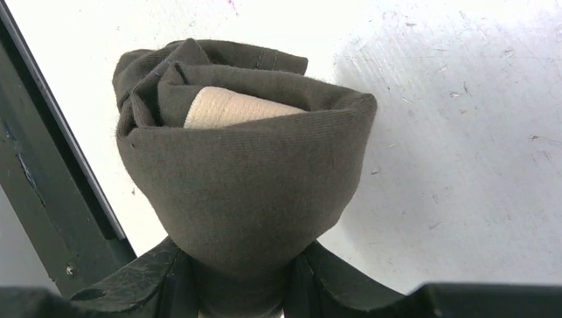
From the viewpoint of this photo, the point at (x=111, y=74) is 27.7 centimetres away.
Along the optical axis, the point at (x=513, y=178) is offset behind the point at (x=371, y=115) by 8.5 centimetres.
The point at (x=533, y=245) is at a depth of 17.5 centimetres.
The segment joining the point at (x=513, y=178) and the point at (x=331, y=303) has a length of 14.1 centimetres.
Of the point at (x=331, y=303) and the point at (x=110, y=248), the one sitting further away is the point at (x=110, y=248).
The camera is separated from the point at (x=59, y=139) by 33.8 centimetres.
